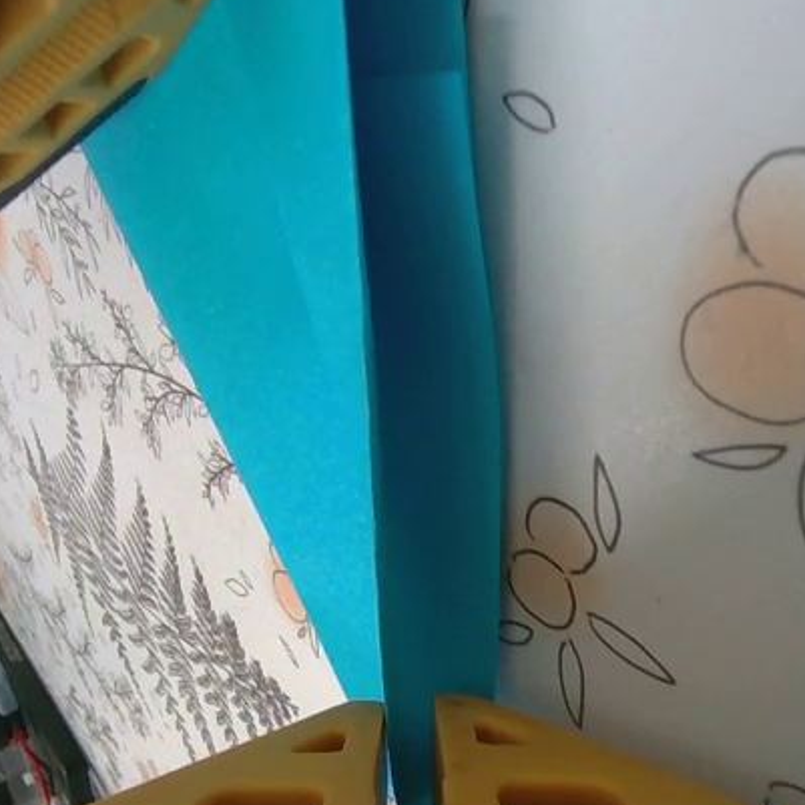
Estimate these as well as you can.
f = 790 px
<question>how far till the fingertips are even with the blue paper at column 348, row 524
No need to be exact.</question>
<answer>19mm</answer>
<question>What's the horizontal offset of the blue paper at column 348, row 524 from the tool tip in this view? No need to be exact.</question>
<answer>Left 8mm</answer>
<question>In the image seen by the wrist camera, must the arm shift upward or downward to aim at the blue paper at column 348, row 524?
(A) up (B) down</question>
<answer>A</answer>
